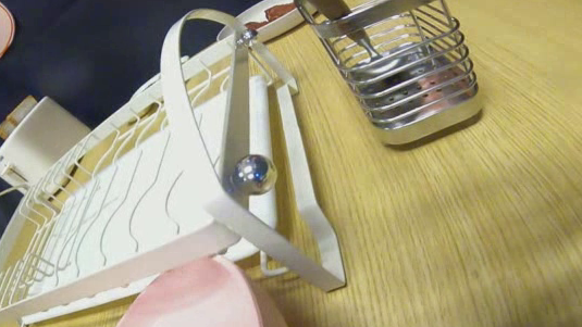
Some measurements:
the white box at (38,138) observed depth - 52.1 cm.
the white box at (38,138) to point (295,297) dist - 59.0 cm.
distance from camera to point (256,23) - 51.7 cm.
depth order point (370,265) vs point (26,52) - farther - Point (26,52).
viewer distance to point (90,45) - 69.1 cm.
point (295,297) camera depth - 16.2 cm.
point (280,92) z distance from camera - 29.0 cm.
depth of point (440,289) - 13.4 cm.
